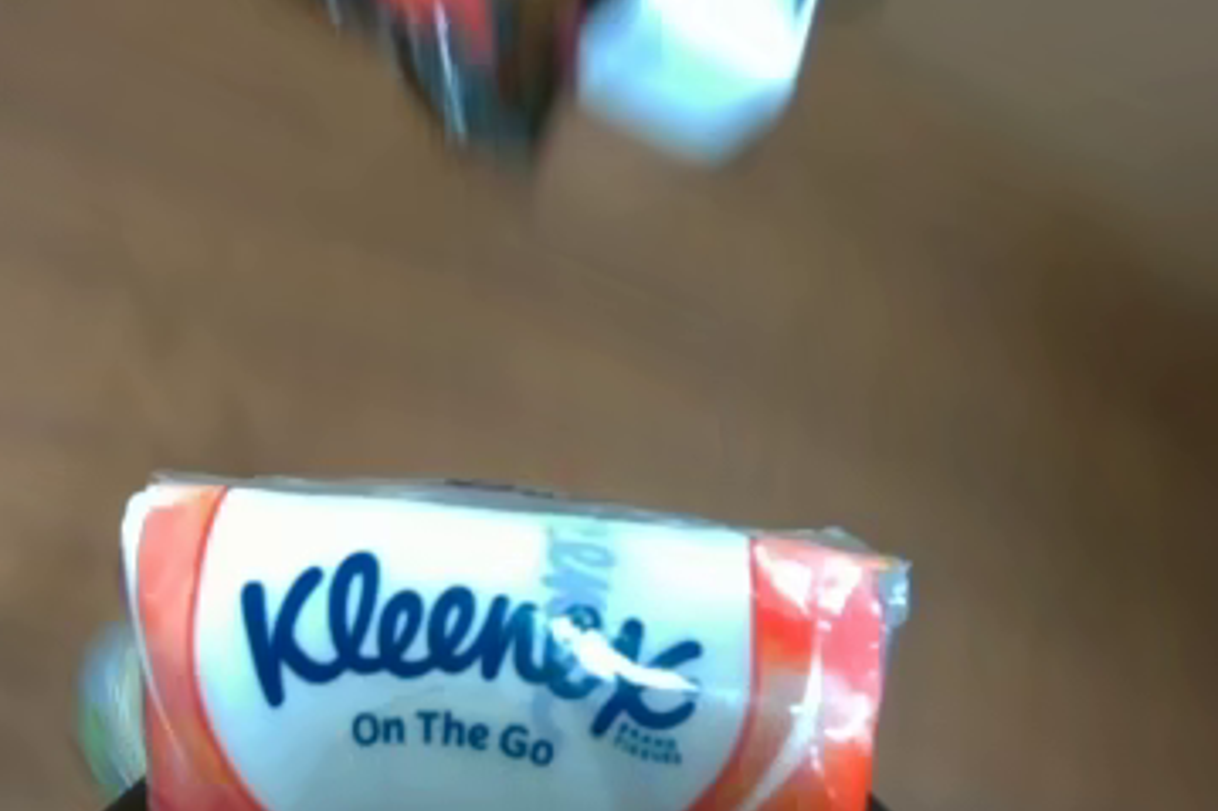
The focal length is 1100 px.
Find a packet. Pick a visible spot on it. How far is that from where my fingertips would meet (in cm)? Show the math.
Where the fingertips would meet: at (489, 809), depth ≈ 9.5 cm
Packet: at (510, 700), depth ≈ 6.8 cm
Ahead = object depth − fingertip depth = 6.8 − 9.5 = -2.7 cm
Right of the fingertips ≈ 0.2 cm
Down from the fingertips ≈ -1.6 cm
Total distance = √(ahead² + right² + down²) = √((-2.7)² + 0.2² + (-1.6)²) = 3.1 cm
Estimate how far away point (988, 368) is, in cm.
61.2
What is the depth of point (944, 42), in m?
0.62
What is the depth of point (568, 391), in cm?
43.2
